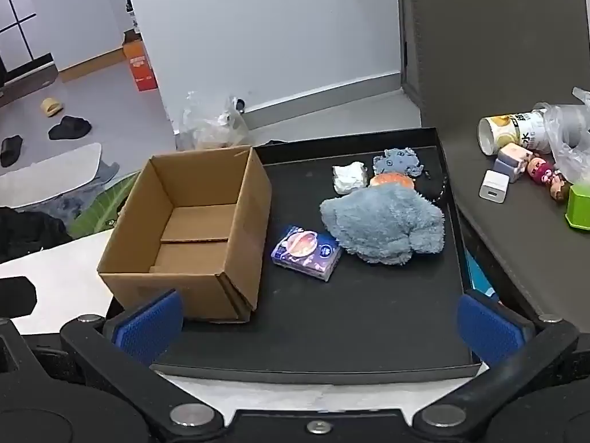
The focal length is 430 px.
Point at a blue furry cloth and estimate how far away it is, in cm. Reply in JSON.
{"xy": [378, 223], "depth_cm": 44.9}
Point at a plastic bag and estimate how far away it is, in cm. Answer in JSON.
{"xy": [213, 122], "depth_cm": 138.0}
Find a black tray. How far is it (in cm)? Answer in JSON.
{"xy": [372, 324], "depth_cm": 42.2}
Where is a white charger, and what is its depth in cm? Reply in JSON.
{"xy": [493, 189], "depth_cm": 55.3}
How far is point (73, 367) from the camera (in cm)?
7.1
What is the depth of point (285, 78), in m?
1.492
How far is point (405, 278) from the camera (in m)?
0.455
